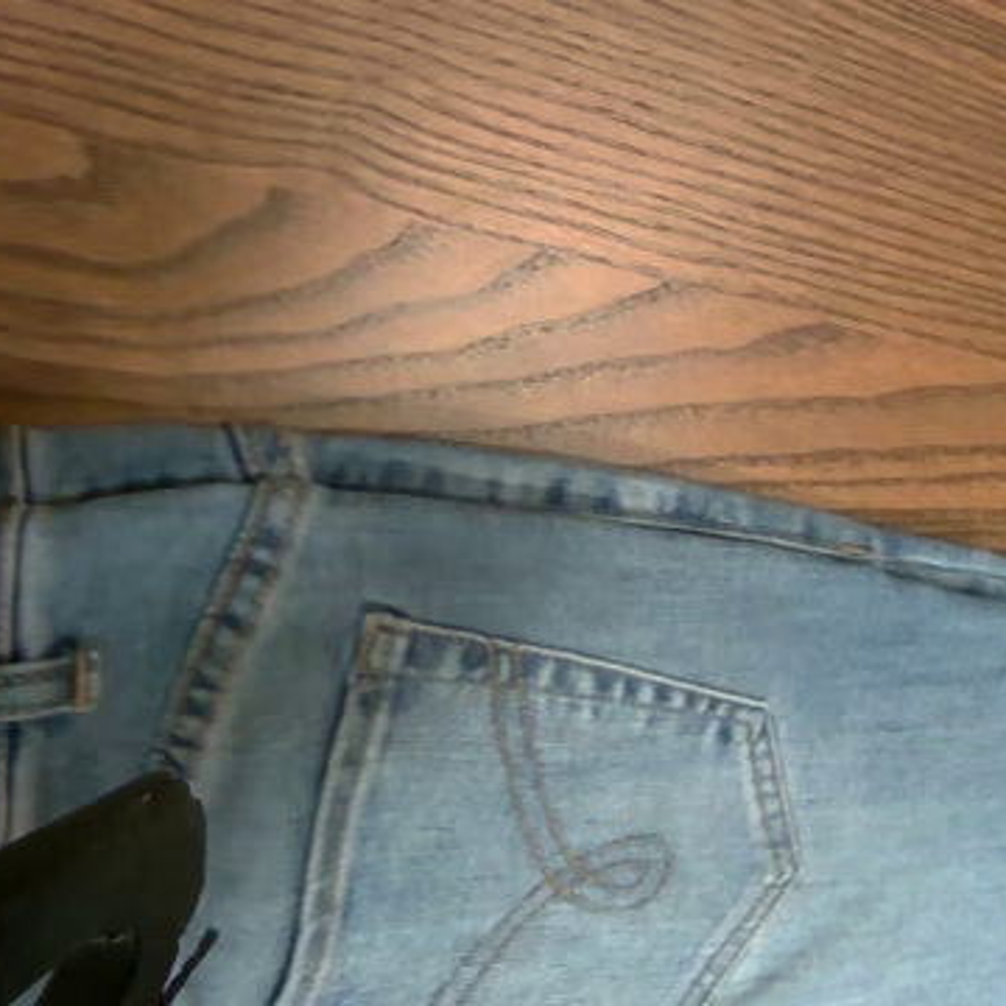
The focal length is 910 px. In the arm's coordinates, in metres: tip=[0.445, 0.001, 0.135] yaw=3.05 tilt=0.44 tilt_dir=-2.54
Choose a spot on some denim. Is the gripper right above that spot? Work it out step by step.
Denim: at (630, 739)
Where the gripper would land: (441, 540)
Gap right in the image ≈ 0.051 m
Gap up in the image ≈ -0.061 m
Image right, in the arm's axes = (cos(yaw), sin(yaw)) = (cos(3.05), sin(3.05)) = (-0.996, 0.091)
Image up, in the arm's axes = (-sin(yaw), cos(yaw)) = (-0.091, -0.996)
Move = gap right * image right + gap up * image up = 0.051 * (-0.996, 0.091) + (-0.061) * (-0.091, -0.996) = (-0.045, 0.065) m
Goal = tip + move = (0.445, 0.001) + (-0.045, 0.065) = (0.400, 0.066) m
Length of the move = sqrt((-0.045)^2 + 0.065^2) = 0.079 m
Lined up (within 0.02 m)? 0.079 >= 0.02, so no
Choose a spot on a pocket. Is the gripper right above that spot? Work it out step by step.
Pocket: at (557, 850)
Where the gripper would land: (441, 540)
Gap right in the image ≈ 0.030 m
Gap up in the image ≈ -0.092 m
Image right, in the arm's axes = (cos(yaw), sin(yaw)) = (cos(3.05), sin(3.05)) = (-0.996, 0.091)
Image up, in the arm's axes = (-sin(yaw), cos(yaw)) = (-0.091, -0.996)
Move = gap right * image right + gap up * image up = 0.030 * (-0.996, 0.091) + (-0.092) * (-0.091, -0.996) = (-0.022, 0.094) m
Goal = tip + move = (0.445, 0.001) + (-0.022, 0.094) = (0.423, 0.095) m
Length of the move = sqrt((-0.022)^2 + 0.094^2) = 0.097 m
Lined up (within 0.02 m)? 0.097 >= 0.02, so no
